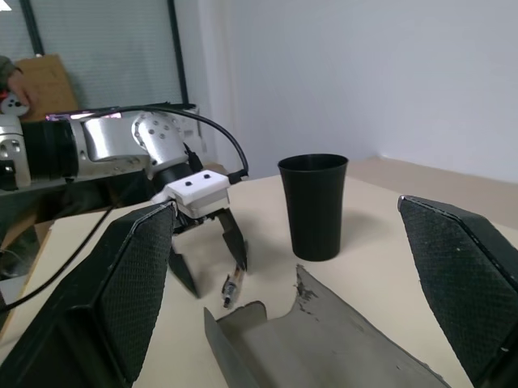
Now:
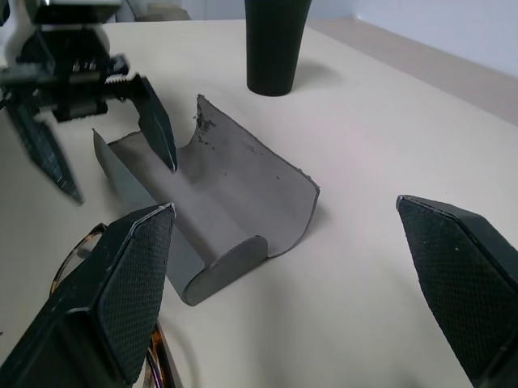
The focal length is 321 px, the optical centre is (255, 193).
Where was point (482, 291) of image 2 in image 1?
on the gripper
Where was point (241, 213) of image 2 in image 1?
out of view
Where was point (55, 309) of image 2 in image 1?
on the gripper
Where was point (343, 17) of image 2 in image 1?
[370, 158]
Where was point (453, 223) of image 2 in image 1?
on the gripper
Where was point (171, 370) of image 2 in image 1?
out of view
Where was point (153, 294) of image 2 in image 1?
on the gripper
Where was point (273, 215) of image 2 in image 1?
out of view
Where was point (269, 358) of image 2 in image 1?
out of view
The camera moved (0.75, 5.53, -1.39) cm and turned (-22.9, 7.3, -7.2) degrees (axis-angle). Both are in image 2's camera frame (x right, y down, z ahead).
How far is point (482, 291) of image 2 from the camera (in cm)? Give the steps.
Same point in image 1: it moves with the camera, so can't triangulate
Estimated depth ≈ 6.5 cm
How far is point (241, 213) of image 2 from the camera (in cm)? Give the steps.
Same point in image 1: out of view, so can't triangulate
Estimated depth ≈ 24.1 cm
